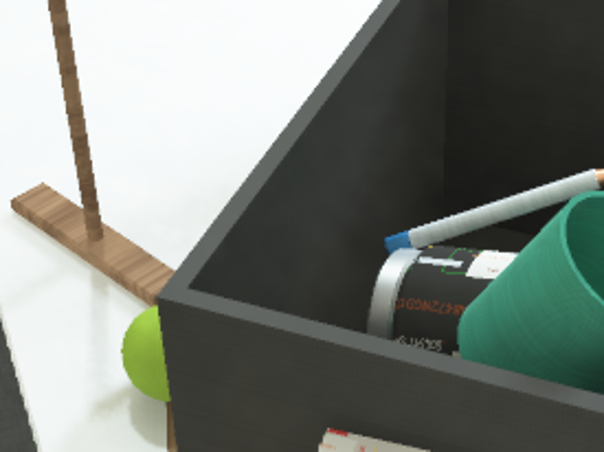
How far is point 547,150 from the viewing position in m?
1.005

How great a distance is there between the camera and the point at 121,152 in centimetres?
115.5

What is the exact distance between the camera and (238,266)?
736 millimetres

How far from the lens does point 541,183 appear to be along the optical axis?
1.023m

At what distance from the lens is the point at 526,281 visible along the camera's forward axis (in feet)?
2.212

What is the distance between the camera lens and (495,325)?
0.691m

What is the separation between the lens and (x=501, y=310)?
2.257 feet

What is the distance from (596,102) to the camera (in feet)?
3.176
